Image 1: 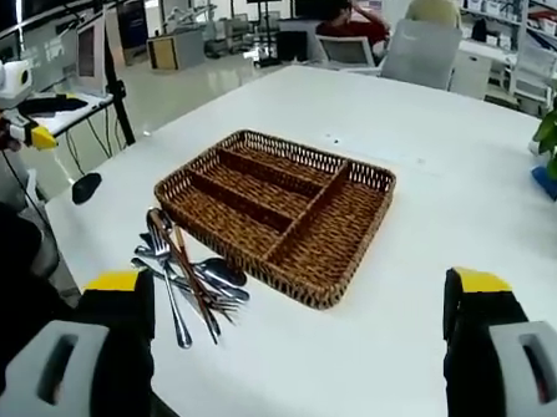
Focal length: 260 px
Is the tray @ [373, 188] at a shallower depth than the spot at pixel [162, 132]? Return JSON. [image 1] {"result": true}
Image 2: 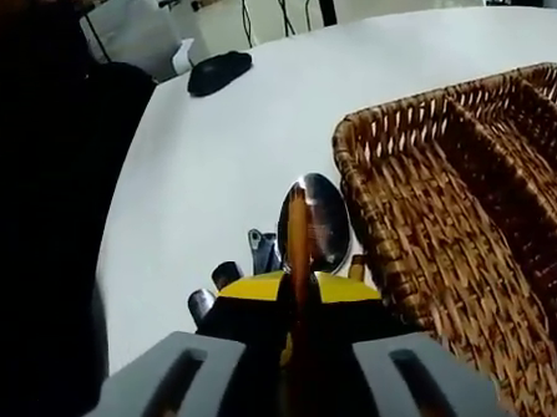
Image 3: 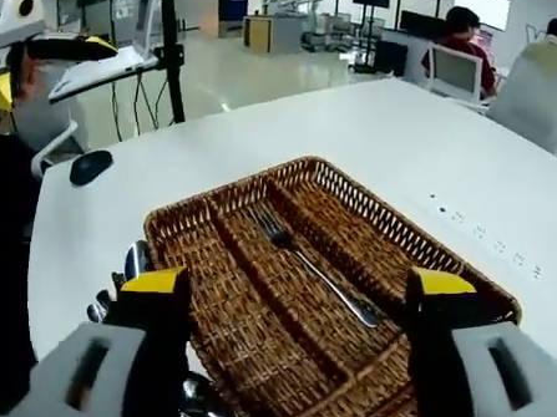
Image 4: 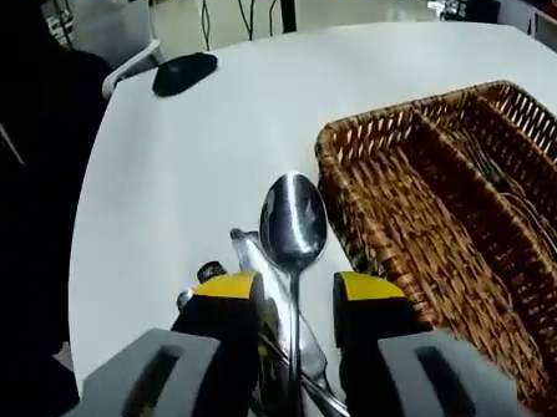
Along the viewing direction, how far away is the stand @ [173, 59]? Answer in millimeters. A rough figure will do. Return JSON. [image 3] {"result_mm": 605}
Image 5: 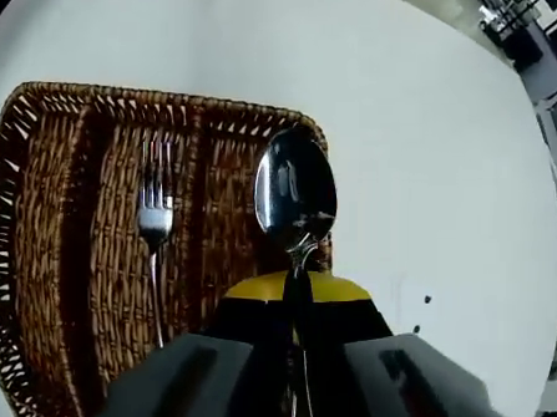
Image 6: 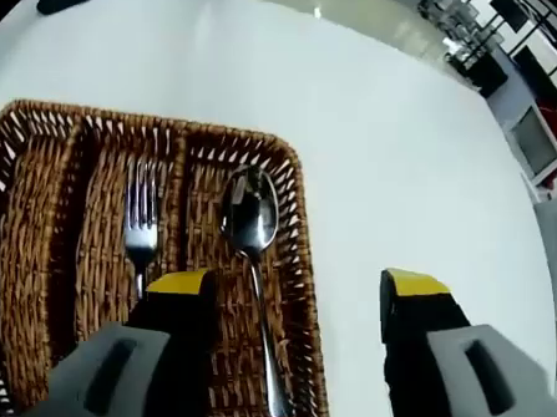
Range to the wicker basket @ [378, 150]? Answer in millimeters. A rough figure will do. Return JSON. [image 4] {"result_mm": 198}
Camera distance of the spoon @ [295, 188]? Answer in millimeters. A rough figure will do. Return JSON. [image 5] {"result_mm": 137}
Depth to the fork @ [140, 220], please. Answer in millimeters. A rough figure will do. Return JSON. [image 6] {"result_mm": 174}
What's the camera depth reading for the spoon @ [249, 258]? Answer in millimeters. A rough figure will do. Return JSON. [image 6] {"result_mm": 190}
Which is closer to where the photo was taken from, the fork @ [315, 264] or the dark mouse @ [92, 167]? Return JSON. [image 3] {"result": "fork"}
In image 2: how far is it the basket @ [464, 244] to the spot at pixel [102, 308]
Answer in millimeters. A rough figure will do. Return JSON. {"result_mm": 264}
